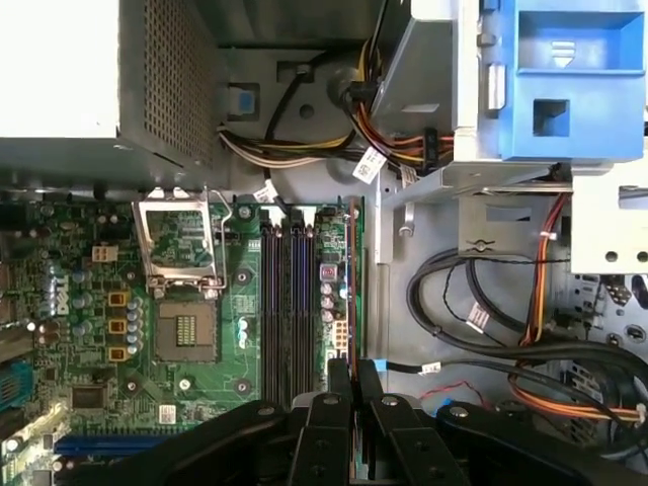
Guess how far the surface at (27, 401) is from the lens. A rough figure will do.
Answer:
~27 cm
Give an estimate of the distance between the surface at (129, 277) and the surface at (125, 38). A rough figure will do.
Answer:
~18 cm
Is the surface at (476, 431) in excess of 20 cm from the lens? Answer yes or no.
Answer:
no
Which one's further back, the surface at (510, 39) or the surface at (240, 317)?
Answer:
the surface at (240, 317)
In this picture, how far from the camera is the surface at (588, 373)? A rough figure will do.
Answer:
~26 cm
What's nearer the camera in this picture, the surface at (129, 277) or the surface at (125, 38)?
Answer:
the surface at (125, 38)
